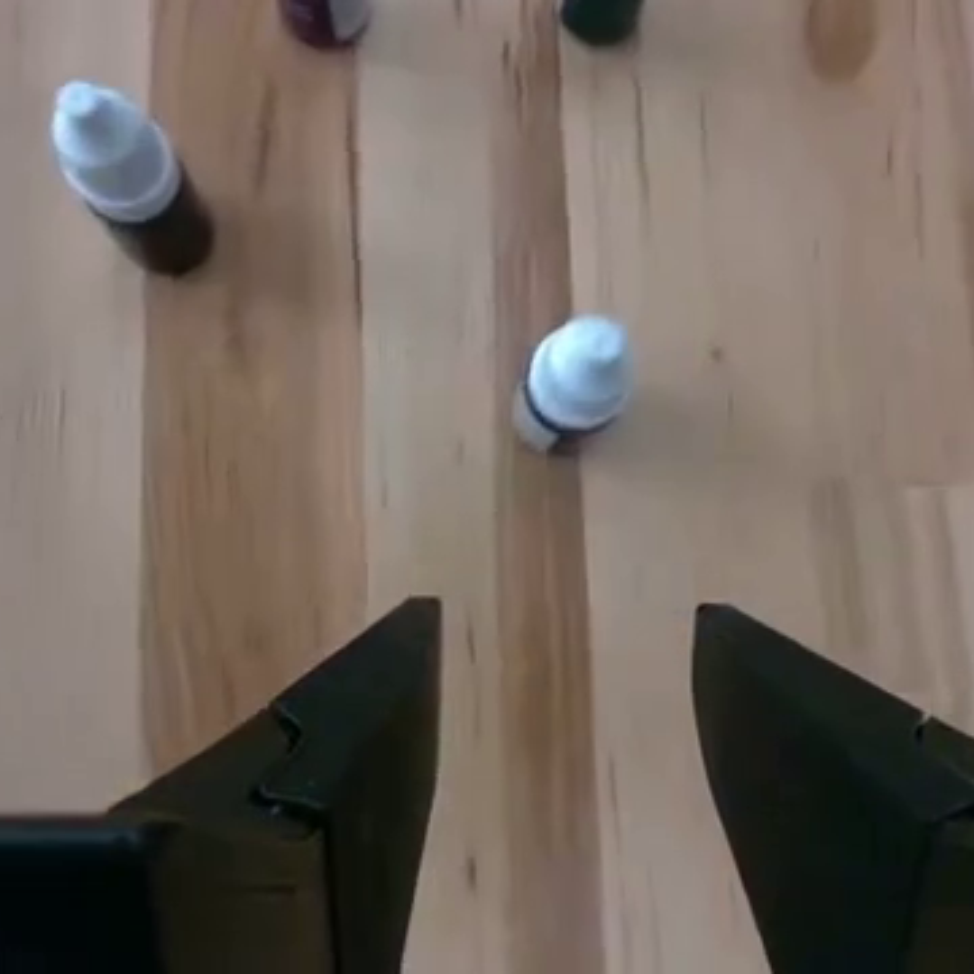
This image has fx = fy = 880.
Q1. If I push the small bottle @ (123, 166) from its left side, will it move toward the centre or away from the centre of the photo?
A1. toward the centre

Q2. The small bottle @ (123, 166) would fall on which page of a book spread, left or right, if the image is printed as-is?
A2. left

